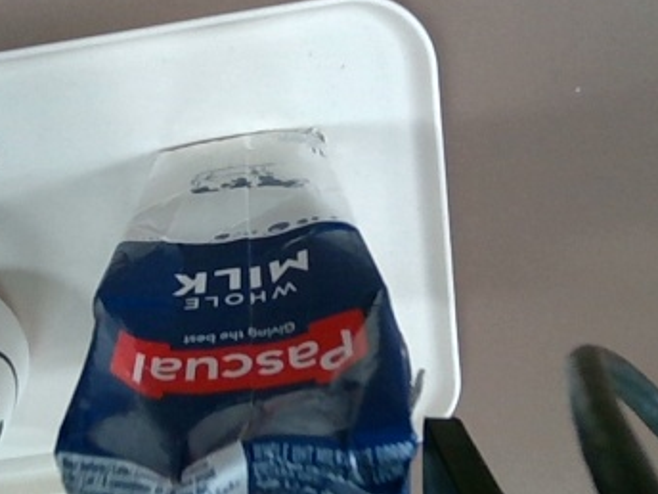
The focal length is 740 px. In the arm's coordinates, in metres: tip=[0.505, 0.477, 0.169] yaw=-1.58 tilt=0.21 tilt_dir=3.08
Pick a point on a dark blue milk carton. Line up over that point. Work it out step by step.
Dark blue milk carton: pixel (238, 435)
Where the gripper would land: (204, 431)
Offset right in the image ≈ 0.008 m
Offset up in the image ≈ 0.023 m
Image right, in the arm's axes = (cos(yaw), sin(yaw)) = (cos(-1.58), sin(-1.58)) = (-0.009, -1.000)
Image up, in the arm's axes = (-sin(yaw), cos(yaw)) = (1.000, -0.009)
Move = offset right × image right + offset up × image up = 0.008 × (-0.009, -1.000) + 0.023 × (1.000, -0.009) = (0.023, -0.008) m
Goal = tip + move = (0.505, 0.477) + (0.023, -0.008) = (0.528, 0.469) m
Distance to move = √(0.023² + (-0.008)²) = 0.024 m
Lined up to begin with (within 0.02 m)? 0.024 ≥ 0.02, so no
